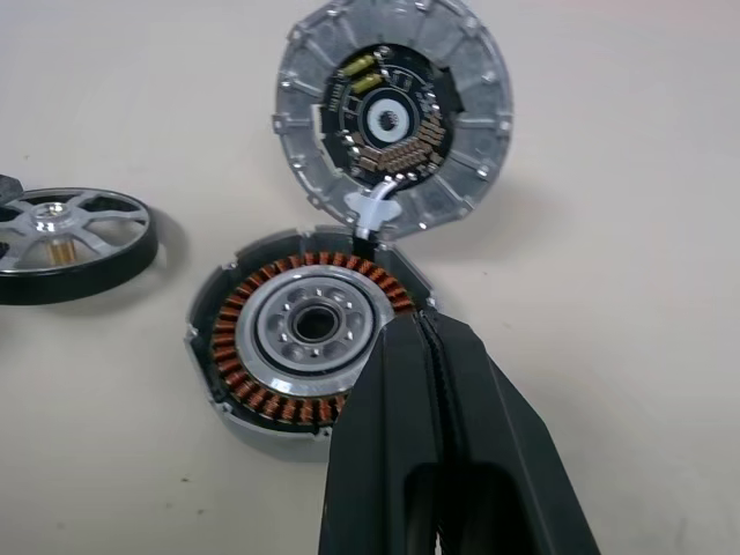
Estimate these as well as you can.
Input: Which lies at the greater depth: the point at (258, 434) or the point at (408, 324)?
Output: the point at (258, 434)
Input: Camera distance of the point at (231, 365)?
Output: 163 mm
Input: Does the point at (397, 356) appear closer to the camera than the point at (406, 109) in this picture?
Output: yes
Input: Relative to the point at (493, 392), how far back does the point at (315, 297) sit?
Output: 113 mm
